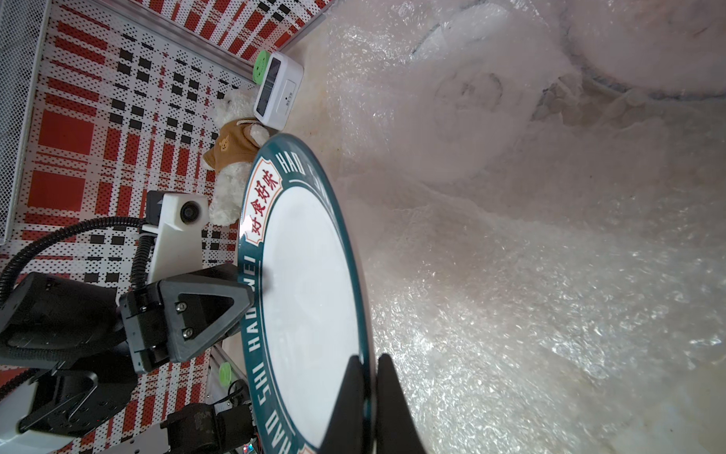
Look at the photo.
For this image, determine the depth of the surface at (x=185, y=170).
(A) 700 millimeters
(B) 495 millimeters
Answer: (A)
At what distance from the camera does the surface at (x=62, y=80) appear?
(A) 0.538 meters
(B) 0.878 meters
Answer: (A)
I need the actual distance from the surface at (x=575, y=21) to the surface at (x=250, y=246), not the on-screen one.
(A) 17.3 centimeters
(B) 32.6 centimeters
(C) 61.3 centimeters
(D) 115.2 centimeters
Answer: (B)
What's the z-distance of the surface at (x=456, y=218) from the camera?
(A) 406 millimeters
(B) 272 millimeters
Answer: (B)
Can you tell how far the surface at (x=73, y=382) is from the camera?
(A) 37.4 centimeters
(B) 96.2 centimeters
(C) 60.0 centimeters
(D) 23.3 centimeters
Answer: (D)
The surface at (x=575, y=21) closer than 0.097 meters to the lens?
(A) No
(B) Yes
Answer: (A)
